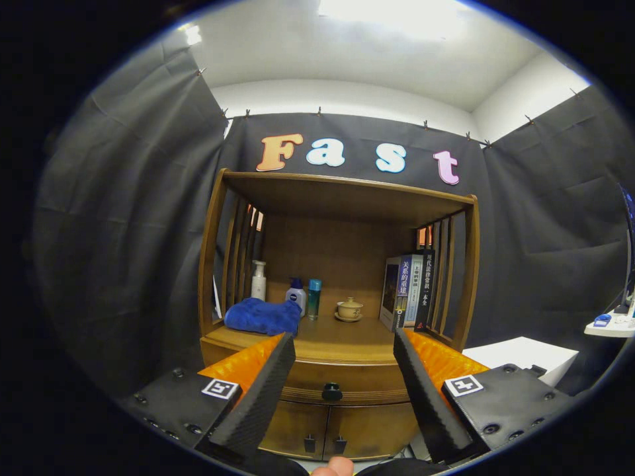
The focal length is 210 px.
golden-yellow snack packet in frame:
no
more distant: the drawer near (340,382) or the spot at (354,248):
the spot at (354,248)
